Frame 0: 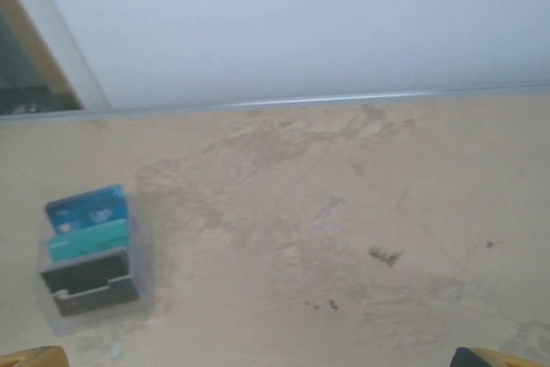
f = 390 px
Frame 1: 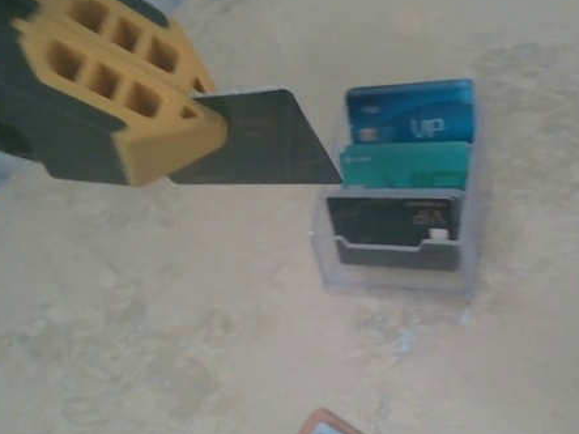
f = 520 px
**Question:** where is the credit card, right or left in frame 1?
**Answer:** Right

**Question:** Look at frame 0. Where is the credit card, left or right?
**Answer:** Left

